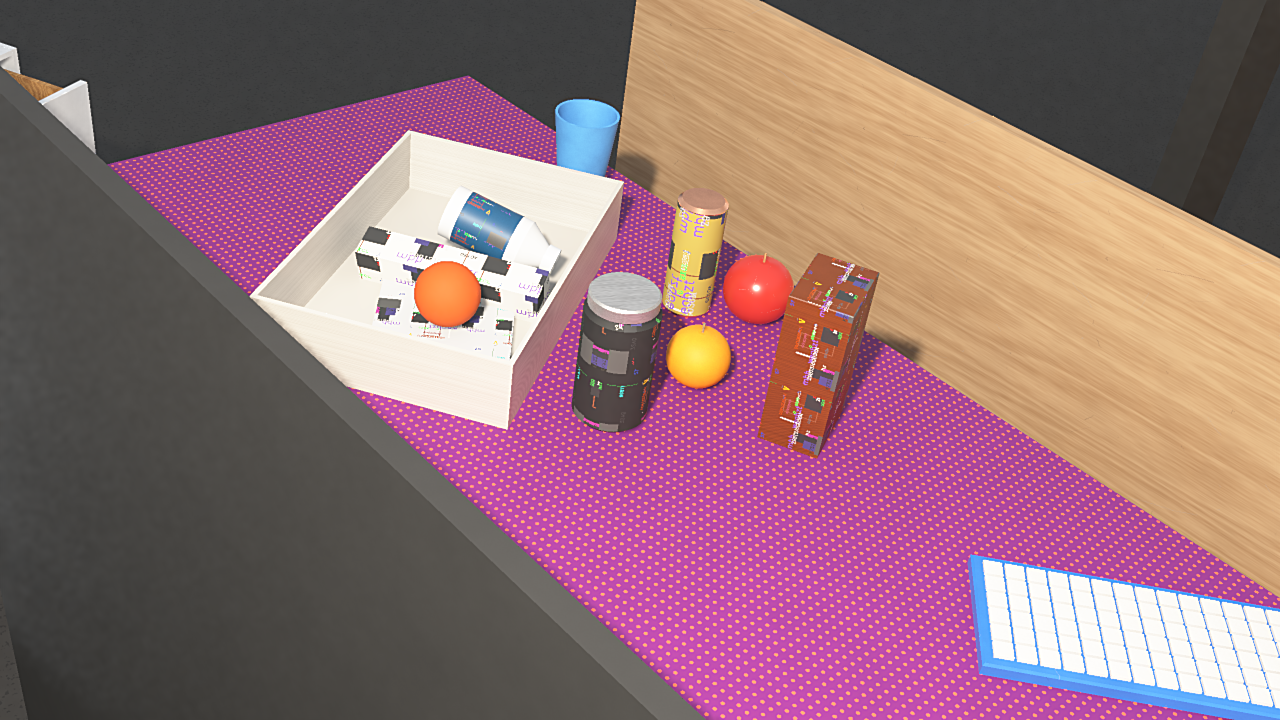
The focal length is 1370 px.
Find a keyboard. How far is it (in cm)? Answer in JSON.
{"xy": [1125, 640], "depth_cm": 113.7}
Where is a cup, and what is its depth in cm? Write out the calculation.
Pixel: (585, 135)
Edges: (556, 128), (613, 142)
Size in pixels = √((613 - 556)² + (142 - 128)²) = 59 px
Real size ≈ 6.9 cm
Distance = focal length × real size / size in pixels = 1370 × 6.9 / 59 = 160.2 cm
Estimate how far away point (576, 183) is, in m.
1.555
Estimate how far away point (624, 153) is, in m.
2.198
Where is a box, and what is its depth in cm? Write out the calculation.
Pixel: (816, 354)
Edges: (790, 448), (840, 260)
Size in pixels = √((840 - 790)² + (448 - 260)²) = 195 px
Real size ≈ 18.5 cm
Distance = focal length × real size / size in pixels = 1370 × 18.5 / 195 = 130.0 cm
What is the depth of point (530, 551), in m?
1.157
